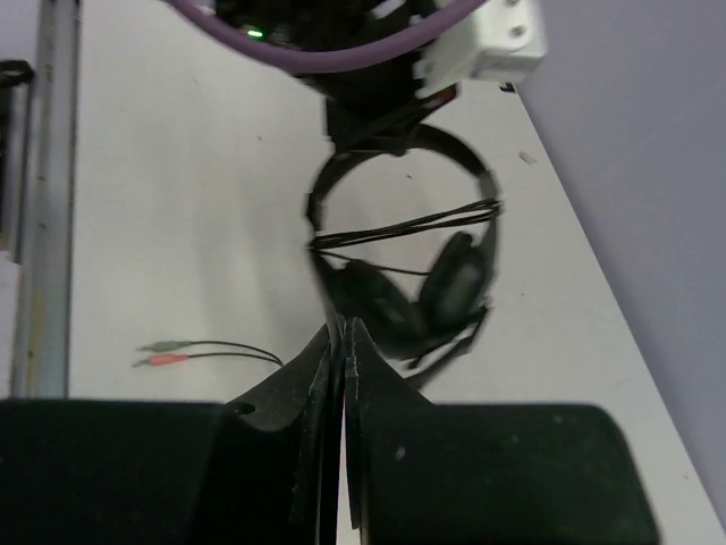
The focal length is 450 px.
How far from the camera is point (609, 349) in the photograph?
2.008 ft

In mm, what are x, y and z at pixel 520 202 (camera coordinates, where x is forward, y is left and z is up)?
(687, -243, 119)

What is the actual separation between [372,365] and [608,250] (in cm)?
69.0

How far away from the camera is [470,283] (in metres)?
0.326

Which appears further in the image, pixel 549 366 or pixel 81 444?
pixel 549 366

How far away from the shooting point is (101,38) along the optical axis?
0.577 meters

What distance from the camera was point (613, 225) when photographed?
0.669 metres

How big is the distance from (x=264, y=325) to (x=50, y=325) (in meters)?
0.199

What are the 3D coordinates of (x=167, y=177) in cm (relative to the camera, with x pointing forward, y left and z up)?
(51.6, 22.9, 11.9)

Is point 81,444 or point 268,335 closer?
point 81,444

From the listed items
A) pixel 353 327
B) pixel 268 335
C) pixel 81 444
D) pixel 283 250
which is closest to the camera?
pixel 81 444

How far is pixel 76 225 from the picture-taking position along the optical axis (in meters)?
0.459

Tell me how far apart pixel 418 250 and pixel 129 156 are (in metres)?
0.366

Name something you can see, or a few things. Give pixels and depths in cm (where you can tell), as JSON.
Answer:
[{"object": "earcups", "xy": [454, 278], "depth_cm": 32.5}, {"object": "band", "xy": [408, 223]}]

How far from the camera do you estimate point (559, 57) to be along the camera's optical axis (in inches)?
28.84

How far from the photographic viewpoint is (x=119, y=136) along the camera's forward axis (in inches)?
20.50

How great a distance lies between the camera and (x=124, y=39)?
58.8 centimetres

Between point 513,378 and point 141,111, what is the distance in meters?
0.564
